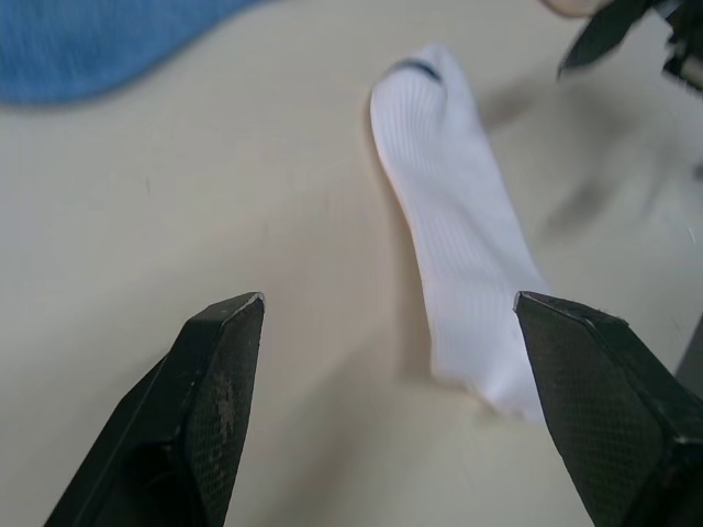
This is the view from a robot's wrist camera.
How far away from the viewer does the spot at column 567, row 331 sit in inches? Just the number. 3.1
camera to the spot at column 153, row 25 longer than camera to the spot at column 380, row 368? Write 1 for yes and 0 for no. 1
How far back from the lens is the spot at column 662, row 200 in inches? Just the number. 12.2
How far does the spot at column 567, row 221 lie from the point of view of this shot in inches? Just the number. 9.6
